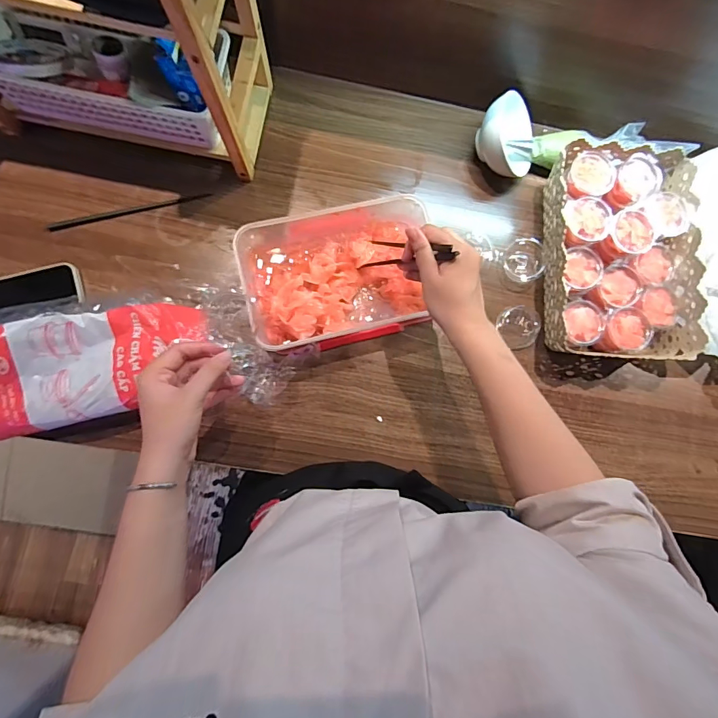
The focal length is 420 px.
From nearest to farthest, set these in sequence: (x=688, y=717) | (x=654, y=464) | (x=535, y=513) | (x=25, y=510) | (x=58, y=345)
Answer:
(x=688, y=717) < (x=535, y=513) < (x=58, y=345) < (x=654, y=464) < (x=25, y=510)

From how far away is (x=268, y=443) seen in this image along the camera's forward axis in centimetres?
57.7

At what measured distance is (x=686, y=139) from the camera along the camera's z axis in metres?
0.616

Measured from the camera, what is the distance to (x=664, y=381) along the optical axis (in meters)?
0.611

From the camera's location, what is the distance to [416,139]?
0.645m

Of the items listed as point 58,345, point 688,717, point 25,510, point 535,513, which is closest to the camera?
point 688,717

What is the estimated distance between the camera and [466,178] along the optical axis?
646 millimetres

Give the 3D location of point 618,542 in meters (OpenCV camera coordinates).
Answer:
(0.200, 0.141, 0.314)

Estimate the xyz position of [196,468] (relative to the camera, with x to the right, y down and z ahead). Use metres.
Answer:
(-0.509, 0.345, 1.364)

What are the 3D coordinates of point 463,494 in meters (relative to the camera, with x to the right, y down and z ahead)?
(0.148, 0.191, 0.584)

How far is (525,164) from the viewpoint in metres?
0.627

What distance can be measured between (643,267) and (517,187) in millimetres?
221

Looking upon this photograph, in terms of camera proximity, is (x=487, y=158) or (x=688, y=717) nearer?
(x=688, y=717)

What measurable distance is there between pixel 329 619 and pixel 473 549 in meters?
0.088

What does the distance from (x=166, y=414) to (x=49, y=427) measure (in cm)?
21.7

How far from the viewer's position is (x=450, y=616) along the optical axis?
0.204 metres

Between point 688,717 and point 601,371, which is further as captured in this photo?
point 601,371

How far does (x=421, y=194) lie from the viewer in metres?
0.641

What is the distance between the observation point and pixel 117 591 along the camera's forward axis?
1.207 feet

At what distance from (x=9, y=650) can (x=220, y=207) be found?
1432mm

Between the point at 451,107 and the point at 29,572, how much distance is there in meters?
1.721

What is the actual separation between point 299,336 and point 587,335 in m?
0.391

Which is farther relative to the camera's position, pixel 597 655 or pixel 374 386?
pixel 374 386
